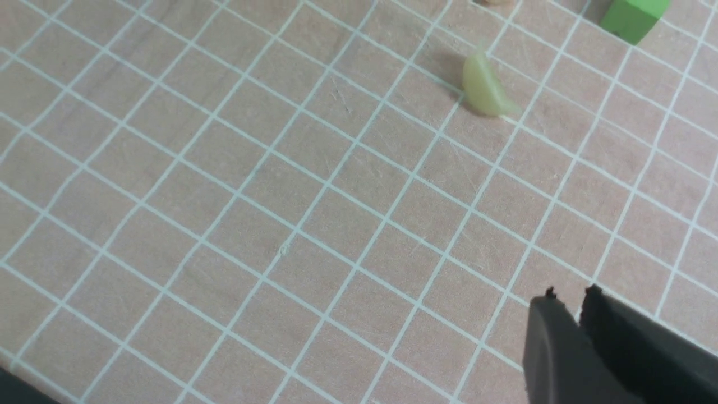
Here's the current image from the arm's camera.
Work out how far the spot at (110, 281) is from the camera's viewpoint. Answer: 0.334 m
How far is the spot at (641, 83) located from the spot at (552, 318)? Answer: 0.391 m
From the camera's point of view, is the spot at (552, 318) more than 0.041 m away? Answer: yes
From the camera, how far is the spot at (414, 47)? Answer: 0.408 m
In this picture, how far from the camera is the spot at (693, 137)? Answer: 0.405 m
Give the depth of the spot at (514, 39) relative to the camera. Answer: 0.419 m
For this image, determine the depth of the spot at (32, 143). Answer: 0.358 m
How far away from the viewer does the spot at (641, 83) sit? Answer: 0.417 m
